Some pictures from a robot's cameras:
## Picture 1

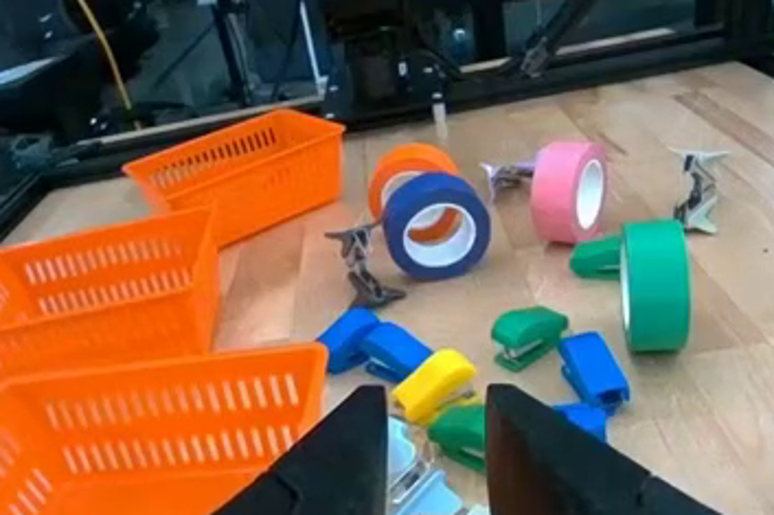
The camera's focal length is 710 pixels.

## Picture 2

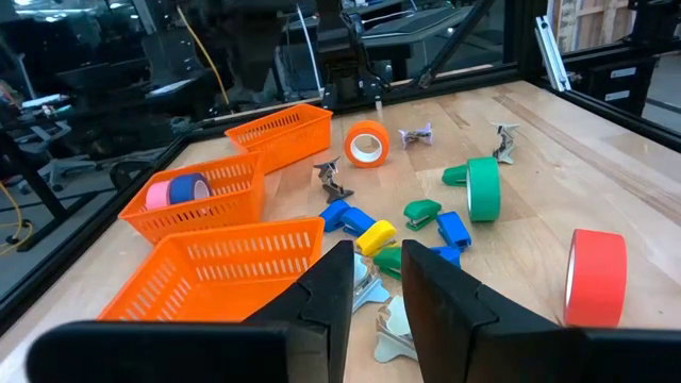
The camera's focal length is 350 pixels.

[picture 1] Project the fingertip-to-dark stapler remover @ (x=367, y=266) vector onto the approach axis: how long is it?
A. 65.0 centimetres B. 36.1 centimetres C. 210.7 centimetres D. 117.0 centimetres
B
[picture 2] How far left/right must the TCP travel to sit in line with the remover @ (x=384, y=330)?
1.7 centimetres right.
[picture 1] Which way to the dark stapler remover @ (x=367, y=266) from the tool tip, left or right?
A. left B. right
A
